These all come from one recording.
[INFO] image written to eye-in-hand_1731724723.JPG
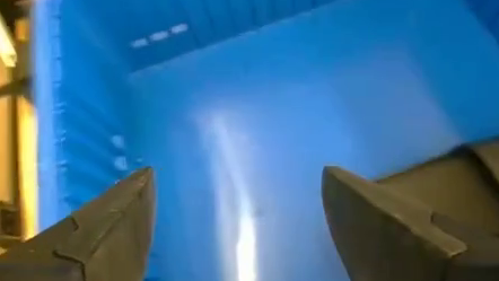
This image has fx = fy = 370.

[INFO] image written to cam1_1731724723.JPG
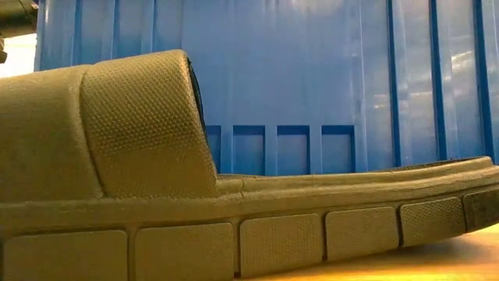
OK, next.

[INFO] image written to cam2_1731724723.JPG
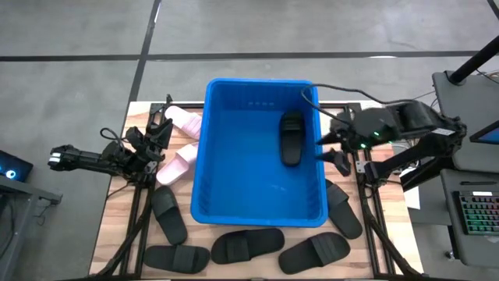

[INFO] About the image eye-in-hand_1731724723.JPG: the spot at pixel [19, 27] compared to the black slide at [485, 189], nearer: the black slide at [485, 189]
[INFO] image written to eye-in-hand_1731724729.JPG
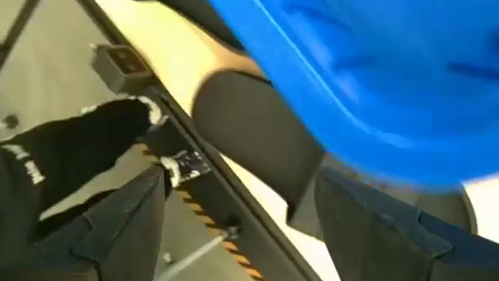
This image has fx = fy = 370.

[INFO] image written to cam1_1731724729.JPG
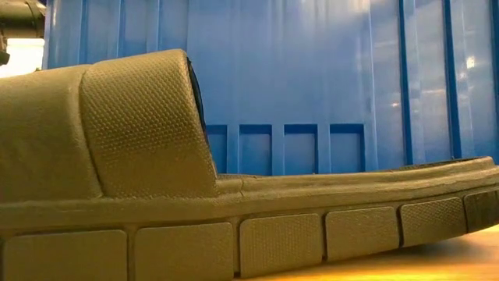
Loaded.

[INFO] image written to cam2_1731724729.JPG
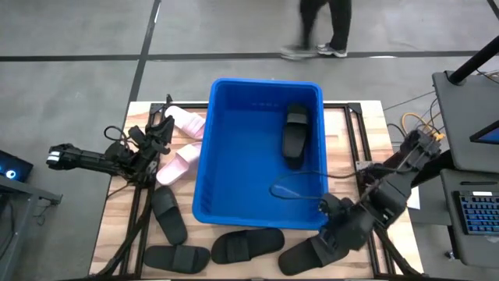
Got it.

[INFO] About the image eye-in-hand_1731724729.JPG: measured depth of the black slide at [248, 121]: 0.335 metres
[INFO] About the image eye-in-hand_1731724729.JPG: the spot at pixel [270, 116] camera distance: 0.324 metres
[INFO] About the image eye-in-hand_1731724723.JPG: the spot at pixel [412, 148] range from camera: 0.456 metres
